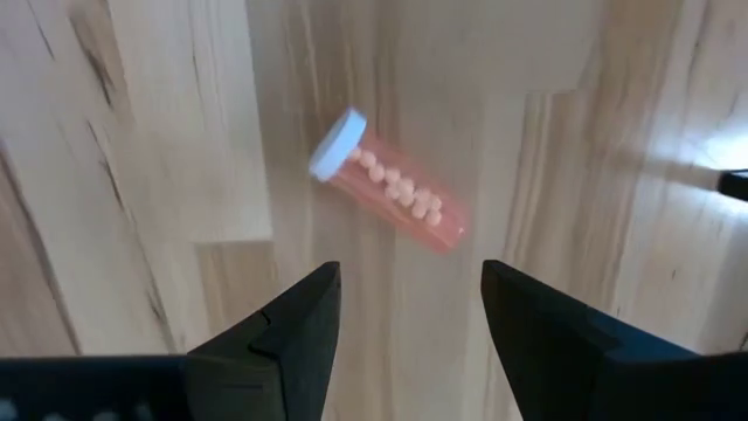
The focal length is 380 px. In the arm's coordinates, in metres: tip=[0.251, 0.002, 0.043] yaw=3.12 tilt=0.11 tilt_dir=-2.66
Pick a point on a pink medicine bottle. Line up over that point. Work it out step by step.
Pink medicine bottle: pixel (357, 163)
Where the gripper would land: (393, 212)
Error right in the image: about -0.015 m
Error up in the image: about 0.023 m
Image right, in the arm's axes = (cos(yaw), sin(yaw)) = (cos(3.12), sin(3.12)) = (-1.000, 0.022)
Image up, in the arm's axes = (-sin(yaw), cos(yaw)) = (-0.022, -1.000)
Move = error right * image right + error up * image up = -0.015 * (-1.000, 0.022) + 0.023 * (-0.022, -1.000) = (0.014, -0.023) m
Target = tip + move = (0.251, 0.002) + (0.014, -0.023) = (0.265, -0.021) m
Distance to move = sqrt(0.014^2 + (-0.023)^2) = 0.027 m
Lined up before moving (within 0.02 m)? 0.027 >= 0.02, so no
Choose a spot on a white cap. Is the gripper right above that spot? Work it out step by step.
White cap: pixel (344, 136)
Where the gripper would land: (393, 212)
Error right in the image: about -0.020 m
Error up in the image: about 0.036 m
Image right, in the arm's axes = (cos(yaw), sin(yaw)) = (cos(3.12), sin(3.12)) = (-1.000, 0.022)
Image up, in the arm's axes = (-sin(yaw), cos(yaw)) = (-0.022, -1.000)
Move = error right * image right + error up * image up = -0.020 * (-1.000, 0.022) + 0.036 * (-0.022, -1.000) = (0.019, -0.036) m
Target = tip + move = (0.251, 0.002) + (0.019, -0.036) = (0.270, -0.034) m
Distance to move = sqrt(0.019^2 + (-0.036)^2) = 0.041 m
Lined up (within 0.02 m)? 0.041 >= 0.02, so no
